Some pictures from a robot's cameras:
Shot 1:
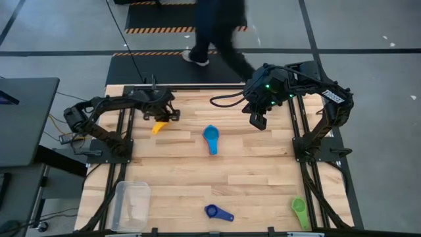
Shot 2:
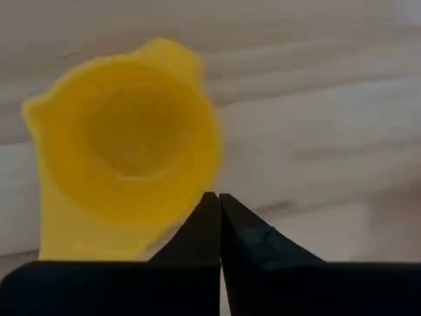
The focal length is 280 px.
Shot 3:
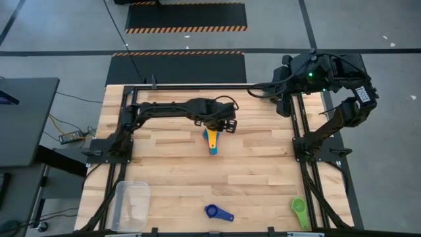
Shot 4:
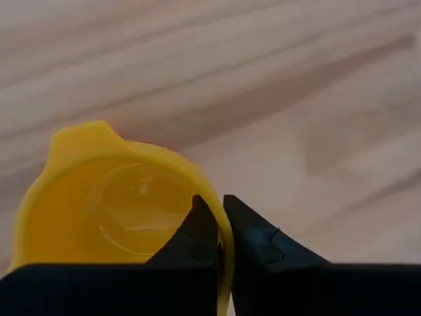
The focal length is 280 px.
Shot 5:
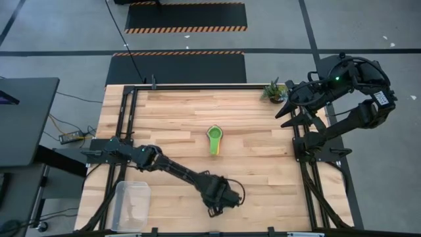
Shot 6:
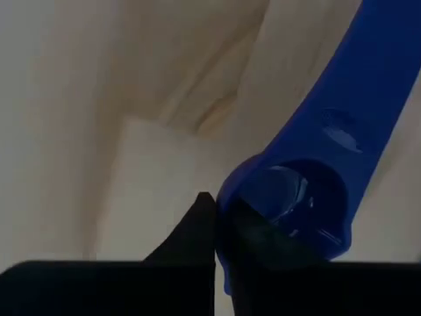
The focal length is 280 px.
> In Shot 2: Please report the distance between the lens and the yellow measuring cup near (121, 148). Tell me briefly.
The depth is 13.9 cm.
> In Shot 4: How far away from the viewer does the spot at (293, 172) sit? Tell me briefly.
Somewhere near 26.3 cm.
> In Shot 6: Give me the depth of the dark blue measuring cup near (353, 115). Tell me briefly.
I'd estimate 13.8 cm.
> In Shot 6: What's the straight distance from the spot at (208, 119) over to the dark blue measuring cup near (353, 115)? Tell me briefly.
Around 6.9 cm.
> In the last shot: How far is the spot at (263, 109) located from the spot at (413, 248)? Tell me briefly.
Roughly 13.8 cm in a straight line.
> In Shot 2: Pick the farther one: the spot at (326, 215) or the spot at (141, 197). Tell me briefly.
My answer is the spot at (326, 215).
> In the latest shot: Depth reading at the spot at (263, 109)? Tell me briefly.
Around 14.2 cm.
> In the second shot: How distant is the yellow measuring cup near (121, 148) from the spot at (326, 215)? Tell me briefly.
Looks like 13.0 cm.
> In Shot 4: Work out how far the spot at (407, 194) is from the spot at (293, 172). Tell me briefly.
Best guess: 14.3 cm.
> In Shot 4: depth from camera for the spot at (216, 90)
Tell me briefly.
23.2 cm, roughly.
